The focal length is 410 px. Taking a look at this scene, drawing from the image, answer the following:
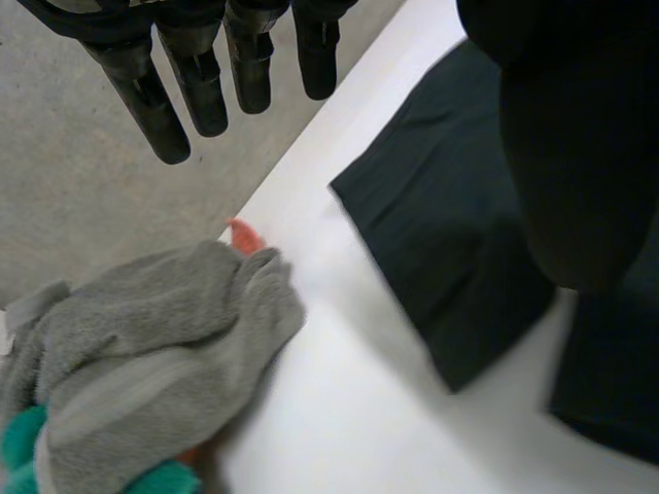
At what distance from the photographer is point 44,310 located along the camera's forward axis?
1.024ft

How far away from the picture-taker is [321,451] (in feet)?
0.78

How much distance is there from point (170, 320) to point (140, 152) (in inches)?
15.33

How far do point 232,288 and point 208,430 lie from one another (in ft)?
0.39

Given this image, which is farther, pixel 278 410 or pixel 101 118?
pixel 101 118

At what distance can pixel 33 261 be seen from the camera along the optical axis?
23.54 inches

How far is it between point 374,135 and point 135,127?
37.1cm

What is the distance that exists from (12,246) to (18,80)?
230mm

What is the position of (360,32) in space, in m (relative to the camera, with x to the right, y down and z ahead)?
(0.050, -0.360, 0.662)

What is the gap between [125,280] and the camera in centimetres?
36.9

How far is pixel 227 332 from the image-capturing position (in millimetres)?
325

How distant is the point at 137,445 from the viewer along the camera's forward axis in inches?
9.86

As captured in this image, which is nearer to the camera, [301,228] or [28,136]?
[301,228]

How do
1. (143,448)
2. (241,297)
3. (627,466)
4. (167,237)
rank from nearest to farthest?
(627,466) < (143,448) < (241,297) < (167,237)

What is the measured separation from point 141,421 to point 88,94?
49.4 centimetres

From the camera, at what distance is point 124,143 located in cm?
59.1

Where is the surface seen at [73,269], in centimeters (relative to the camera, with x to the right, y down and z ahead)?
(-39.8, 2.9, 62.1)

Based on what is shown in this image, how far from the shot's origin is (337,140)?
51.7cm

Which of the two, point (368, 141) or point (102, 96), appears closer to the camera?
point (368, 141)

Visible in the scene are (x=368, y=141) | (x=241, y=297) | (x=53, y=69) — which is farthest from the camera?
(x=53, y=69)

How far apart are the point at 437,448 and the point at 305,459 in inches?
3.64

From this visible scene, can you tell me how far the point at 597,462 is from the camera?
0.14 meters

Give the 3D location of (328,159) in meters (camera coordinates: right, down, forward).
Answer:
(-0.002, -0.113, 0.500)
